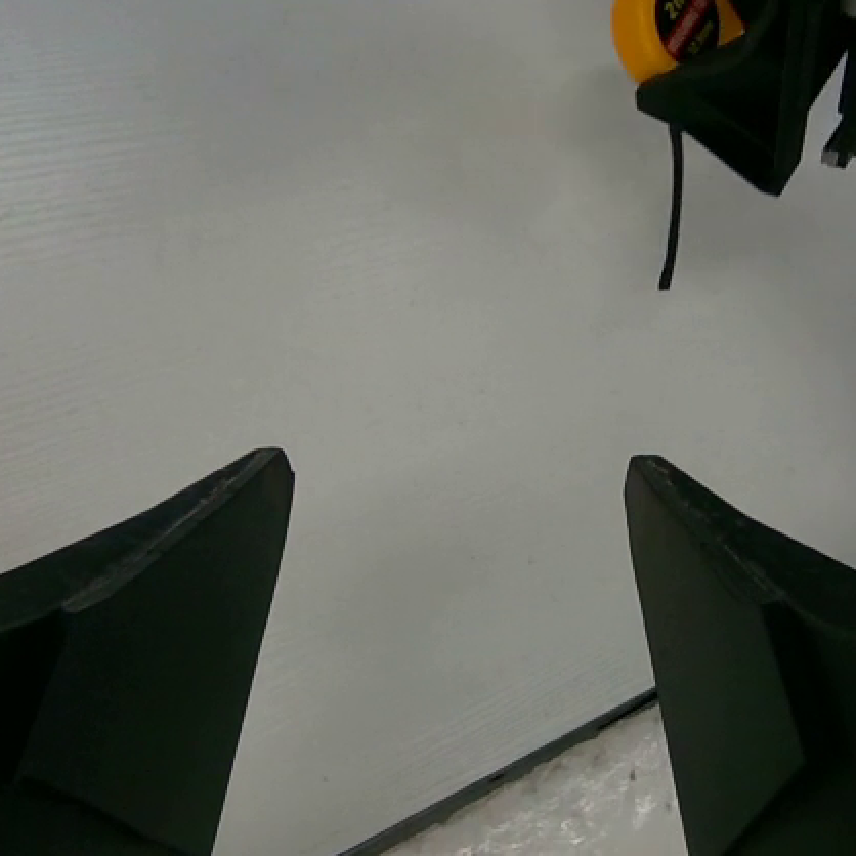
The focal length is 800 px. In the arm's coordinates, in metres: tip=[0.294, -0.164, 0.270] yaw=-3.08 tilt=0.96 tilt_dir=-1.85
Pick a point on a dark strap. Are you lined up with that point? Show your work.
Dark strap: at (674, 209)
Where the gripper would land if lowered vertically: (247, 413)
Offset right in the image: about 0.240 m
Offset up in the image: about 0.115 m
Image right, in the arm's axes = (cos(yaw), sin(yaw)) = (cos(-3.08), sin(-3.08)) = (-0.998, -0.062)
Image up, in the arm's axes = (-sin(yaw), cos(yaw)) = (0.062, -0.998)
Move = offset right * image right + offset up * image up = 0.240 * (-0.998, -0.062) + 0.115 * (0.062, -0.998) = (-0.232, -0.130) m
Target = tip + move = (0.294, -0.164) + (-0.232, -0.130) = (0.062, -0.294) m
Length of the move = sqrt((-0.232)^2 + (-0.130)^2) = 0.266 m
Lined up (within 0.02 m)? 0.266 >= 0.02, so no
